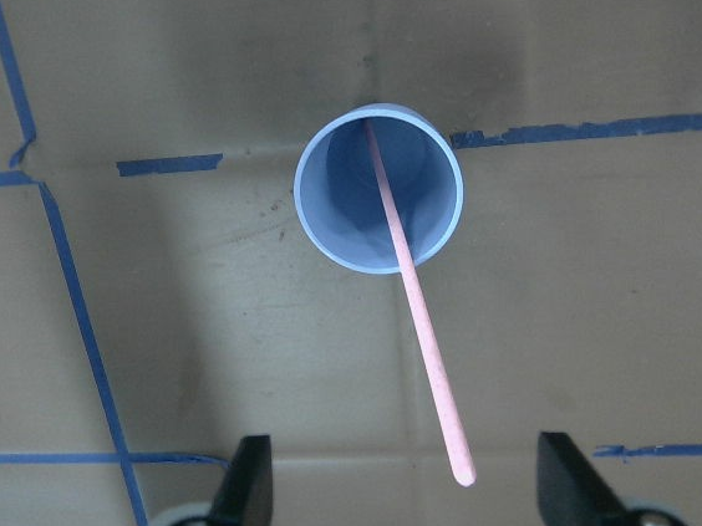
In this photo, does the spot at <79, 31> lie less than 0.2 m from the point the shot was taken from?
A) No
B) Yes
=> A
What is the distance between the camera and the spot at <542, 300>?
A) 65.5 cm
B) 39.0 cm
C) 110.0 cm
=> B
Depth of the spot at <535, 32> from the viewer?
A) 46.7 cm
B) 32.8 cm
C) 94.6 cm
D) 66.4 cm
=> B
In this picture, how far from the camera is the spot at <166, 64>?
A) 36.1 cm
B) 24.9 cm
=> A
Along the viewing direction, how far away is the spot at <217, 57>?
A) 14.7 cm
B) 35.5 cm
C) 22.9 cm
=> B
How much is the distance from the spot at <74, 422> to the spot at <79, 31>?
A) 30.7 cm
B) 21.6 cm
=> A
